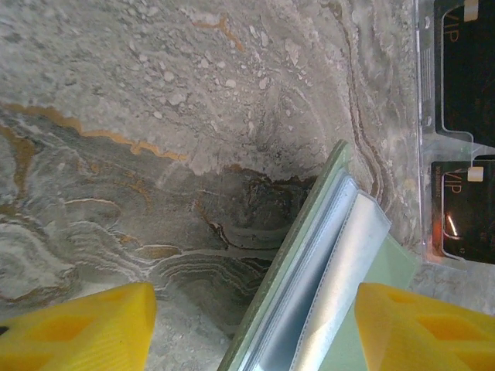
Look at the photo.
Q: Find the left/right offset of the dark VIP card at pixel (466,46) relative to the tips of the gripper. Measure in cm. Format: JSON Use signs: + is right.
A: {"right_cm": 11.9}
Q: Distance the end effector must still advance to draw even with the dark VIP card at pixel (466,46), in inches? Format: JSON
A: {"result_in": 4.7}
